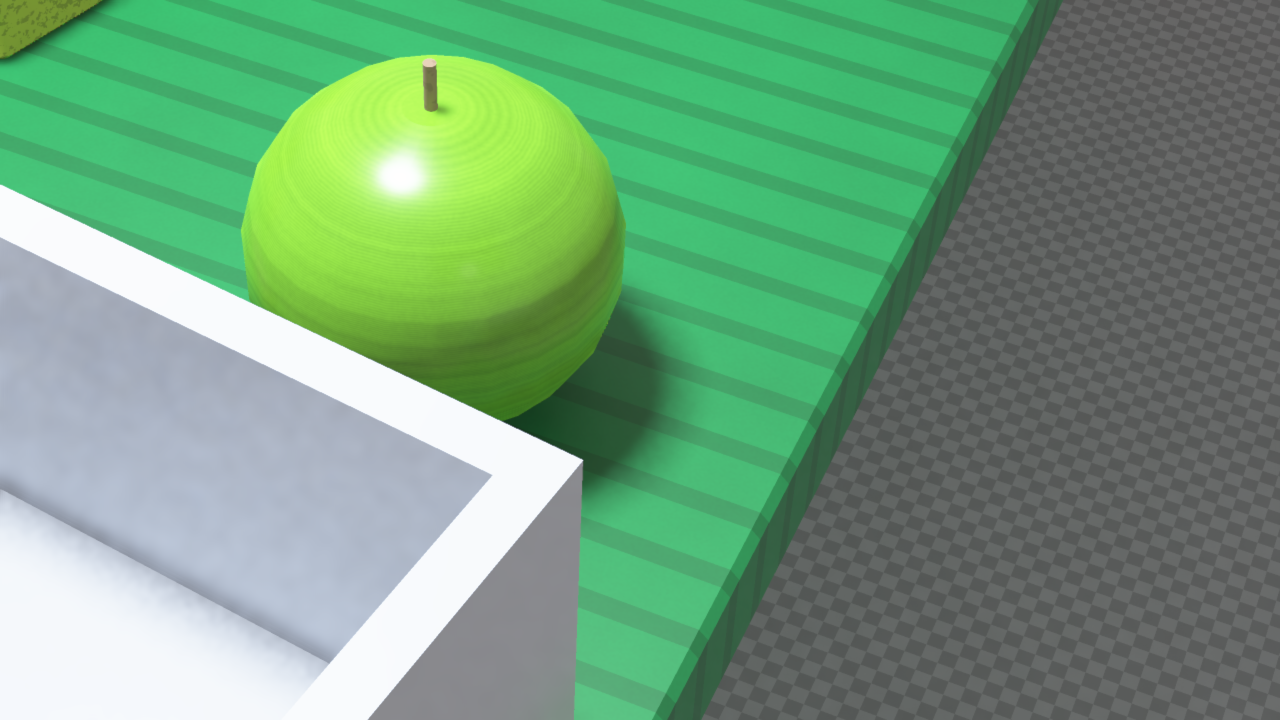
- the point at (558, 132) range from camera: 410 mm
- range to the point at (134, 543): 406 mm
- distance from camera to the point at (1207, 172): 1692 mm
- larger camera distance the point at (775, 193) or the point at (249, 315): the point at (775, 193)
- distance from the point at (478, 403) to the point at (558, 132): 52 mm
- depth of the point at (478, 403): 410 mm
